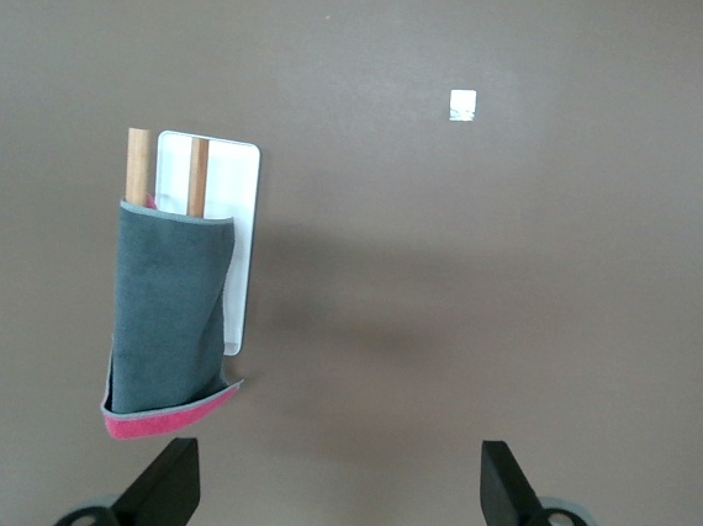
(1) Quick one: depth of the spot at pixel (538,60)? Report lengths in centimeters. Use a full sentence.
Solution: In this image, the depth of the spot at pixel (538,60) is roughly 48.0 cm.
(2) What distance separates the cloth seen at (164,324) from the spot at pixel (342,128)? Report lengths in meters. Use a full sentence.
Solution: The segment joining the cloth seen at (164,324) and the spot at pixel (342,128) has a length of 0.262 m.
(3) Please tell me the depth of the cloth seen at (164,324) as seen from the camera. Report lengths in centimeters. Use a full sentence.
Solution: Relative to the camera, the cloth seen at (164,324) sits at a depth of 43.4 cm.
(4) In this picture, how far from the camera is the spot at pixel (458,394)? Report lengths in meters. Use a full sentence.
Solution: The range from the camera to the spot at pixel (458,394) is 0.567 m.
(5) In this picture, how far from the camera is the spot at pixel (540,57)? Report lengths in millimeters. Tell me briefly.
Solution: The spot at pixel (540,57) sits 479 mm from the camera.
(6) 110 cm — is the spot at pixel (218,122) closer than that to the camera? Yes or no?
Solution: yes
